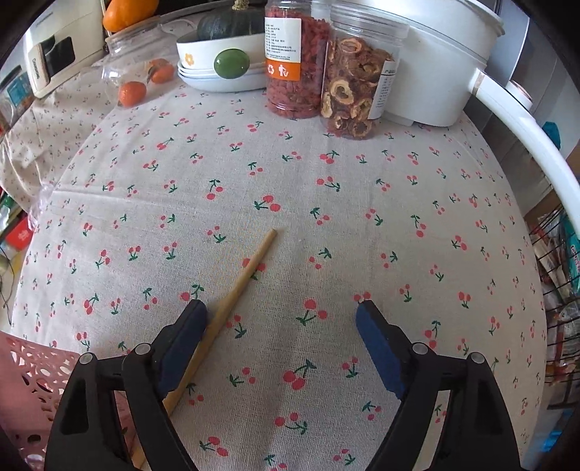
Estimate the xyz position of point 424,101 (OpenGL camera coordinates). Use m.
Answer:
(0.143, 0.144, -0.156)

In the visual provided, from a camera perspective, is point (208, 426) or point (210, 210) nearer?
point (208, 426)

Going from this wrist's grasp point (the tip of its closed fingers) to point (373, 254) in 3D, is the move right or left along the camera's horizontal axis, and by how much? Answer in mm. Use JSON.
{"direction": "right", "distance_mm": 57}

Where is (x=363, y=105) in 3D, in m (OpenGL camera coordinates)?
(0.065, 0.113, -0.147)

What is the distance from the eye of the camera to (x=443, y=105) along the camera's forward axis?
15.5cm

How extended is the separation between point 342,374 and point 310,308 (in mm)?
42

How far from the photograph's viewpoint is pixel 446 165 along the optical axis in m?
0.174

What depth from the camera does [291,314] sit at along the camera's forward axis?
4.61 inches

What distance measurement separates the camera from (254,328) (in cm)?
11.3

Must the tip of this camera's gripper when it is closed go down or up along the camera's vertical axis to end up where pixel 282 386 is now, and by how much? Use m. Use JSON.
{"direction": "down", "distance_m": 0.039}

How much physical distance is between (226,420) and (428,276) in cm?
15.2

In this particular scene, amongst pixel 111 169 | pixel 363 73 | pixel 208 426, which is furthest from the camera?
pixel 111 169

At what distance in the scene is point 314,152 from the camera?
17.0cm

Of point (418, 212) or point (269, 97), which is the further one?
point (269, 97)

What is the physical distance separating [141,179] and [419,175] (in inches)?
9.56

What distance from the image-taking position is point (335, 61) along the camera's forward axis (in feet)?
0.403

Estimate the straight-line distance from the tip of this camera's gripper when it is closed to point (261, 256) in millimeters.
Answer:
31

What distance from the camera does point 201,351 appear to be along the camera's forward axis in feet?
0.347

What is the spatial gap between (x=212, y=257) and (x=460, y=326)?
0.567 ft

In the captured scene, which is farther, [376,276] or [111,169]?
[111,169]

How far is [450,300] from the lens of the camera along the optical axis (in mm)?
118

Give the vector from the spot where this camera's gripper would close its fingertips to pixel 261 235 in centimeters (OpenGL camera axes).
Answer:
(-1.3, 4.0, -0.7)

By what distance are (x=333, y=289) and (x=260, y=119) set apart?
169 millimetres

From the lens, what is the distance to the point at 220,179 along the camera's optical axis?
15.6 centimetres

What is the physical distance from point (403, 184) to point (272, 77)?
14.8cm

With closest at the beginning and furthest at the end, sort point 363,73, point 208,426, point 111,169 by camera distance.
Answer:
point 208,426 < point 363,73 < point 111,169

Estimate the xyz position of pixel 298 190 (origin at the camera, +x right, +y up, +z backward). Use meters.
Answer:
(0.010, 0.038, -0.153)
